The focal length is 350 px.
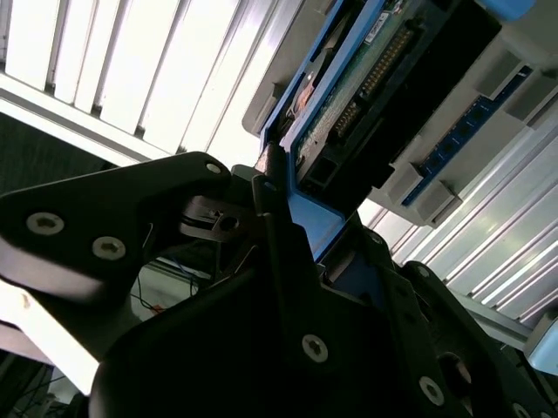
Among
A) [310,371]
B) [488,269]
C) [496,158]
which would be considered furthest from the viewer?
[488,269]

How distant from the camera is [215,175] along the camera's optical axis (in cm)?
10.7

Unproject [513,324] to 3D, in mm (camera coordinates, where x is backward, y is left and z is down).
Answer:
(-419, -289, 144)

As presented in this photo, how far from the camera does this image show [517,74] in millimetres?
245

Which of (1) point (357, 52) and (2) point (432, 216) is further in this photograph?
(2) point (432, 216)

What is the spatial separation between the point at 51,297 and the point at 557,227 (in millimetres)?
429

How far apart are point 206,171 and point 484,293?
0.404 metres

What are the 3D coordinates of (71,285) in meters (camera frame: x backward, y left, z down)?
(-0.064, 0.039, 0.015)

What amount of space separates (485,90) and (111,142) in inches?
12.46

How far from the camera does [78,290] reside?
65mm

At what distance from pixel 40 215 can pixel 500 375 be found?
0.369 feet

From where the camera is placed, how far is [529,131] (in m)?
0.294

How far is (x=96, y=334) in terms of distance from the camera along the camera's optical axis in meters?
0.064

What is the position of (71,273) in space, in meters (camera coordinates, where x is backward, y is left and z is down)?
(-0.063, 0.038, 0.012)

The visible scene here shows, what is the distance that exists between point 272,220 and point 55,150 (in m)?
1.383

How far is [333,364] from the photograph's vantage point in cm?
6.4

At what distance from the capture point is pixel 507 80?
9.73 inches

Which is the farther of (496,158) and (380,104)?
(496,158)

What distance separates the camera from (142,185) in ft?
0.292

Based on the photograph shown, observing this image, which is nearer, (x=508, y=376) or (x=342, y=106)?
(x=508, y=376)

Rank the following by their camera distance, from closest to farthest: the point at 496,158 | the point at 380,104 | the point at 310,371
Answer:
1. the point at 310,371
2. the point at 380,104
3. the point at 496,158

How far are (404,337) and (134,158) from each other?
0.988ft

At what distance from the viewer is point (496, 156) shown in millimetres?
306
